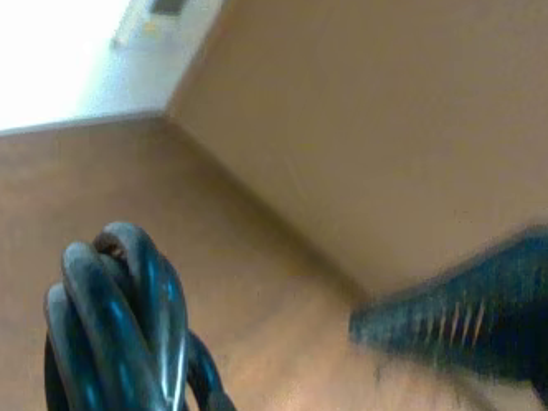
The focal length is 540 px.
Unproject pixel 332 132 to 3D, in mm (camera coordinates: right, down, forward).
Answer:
(91, -118, 911)

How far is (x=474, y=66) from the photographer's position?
81.0 cm

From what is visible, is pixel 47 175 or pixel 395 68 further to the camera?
pixel 395 68

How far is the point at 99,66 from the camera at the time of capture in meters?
0.76

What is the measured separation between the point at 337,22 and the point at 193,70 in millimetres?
274

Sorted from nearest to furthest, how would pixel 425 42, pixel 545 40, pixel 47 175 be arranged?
pixel 47 175, pixel 545 40, pixel 425 42

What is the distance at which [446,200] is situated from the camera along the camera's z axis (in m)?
0.86

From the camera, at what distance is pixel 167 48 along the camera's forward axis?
88.4cm

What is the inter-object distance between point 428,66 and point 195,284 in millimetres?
467

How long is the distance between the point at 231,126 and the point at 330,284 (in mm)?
335

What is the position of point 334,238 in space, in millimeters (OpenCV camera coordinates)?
(98, 57, 943)

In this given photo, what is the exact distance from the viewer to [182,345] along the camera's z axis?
0.264ft

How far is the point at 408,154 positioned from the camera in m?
0.87

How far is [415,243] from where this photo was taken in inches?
35.01

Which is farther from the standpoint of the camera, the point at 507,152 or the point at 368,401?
the point at 507,152

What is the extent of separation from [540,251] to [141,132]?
2.550 feet

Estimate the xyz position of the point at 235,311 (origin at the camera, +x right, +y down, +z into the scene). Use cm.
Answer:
(-5.1, 13.5, 68.3)

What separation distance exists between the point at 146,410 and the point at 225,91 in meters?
0.94

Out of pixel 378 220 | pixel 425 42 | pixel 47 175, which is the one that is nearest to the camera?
pixel 47 175

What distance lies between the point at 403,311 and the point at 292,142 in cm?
74.7

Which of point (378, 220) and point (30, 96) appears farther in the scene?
point (378, 220)

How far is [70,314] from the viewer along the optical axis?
0.07 metres

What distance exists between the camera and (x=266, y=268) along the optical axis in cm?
80.4
